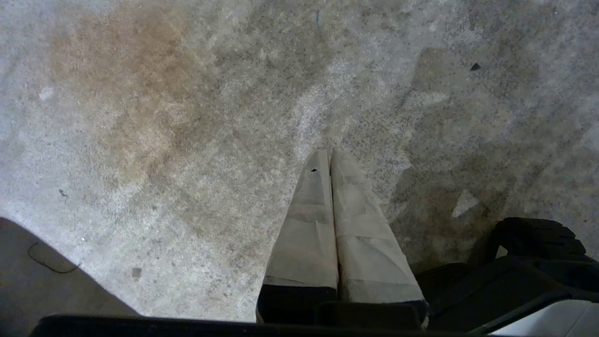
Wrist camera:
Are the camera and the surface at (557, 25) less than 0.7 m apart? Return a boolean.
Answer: True
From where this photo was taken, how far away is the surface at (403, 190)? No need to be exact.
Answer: 0.50 m.
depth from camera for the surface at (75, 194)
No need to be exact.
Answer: 0.53 m.
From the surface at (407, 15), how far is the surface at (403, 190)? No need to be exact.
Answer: 0.27 m.
